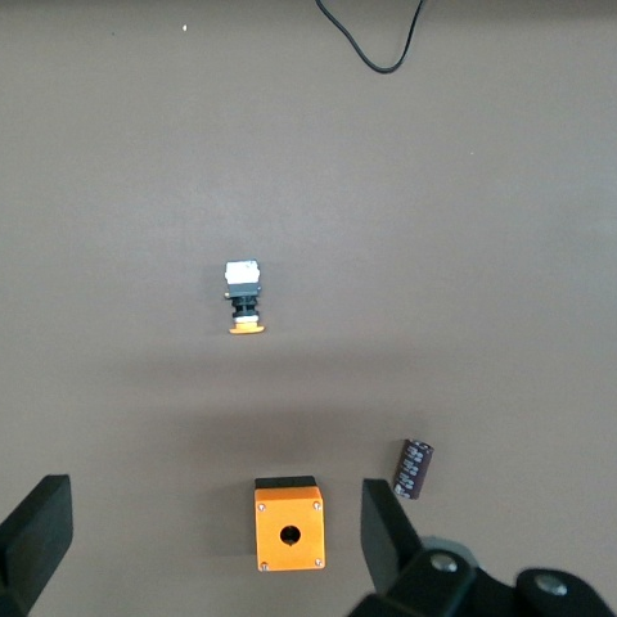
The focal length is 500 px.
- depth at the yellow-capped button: 54.7 cm.
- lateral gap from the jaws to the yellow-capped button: Right 0.7 cm.
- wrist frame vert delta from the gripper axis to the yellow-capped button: Up 2.4 cm.
